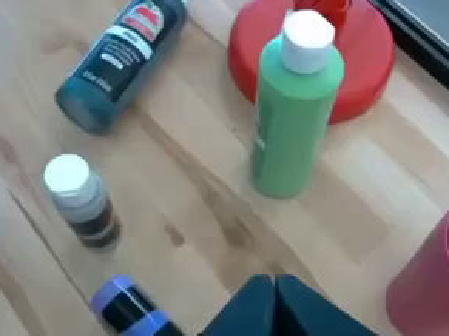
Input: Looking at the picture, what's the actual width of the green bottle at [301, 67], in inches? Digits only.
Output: 1.8
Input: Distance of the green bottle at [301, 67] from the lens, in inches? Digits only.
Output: 10.8
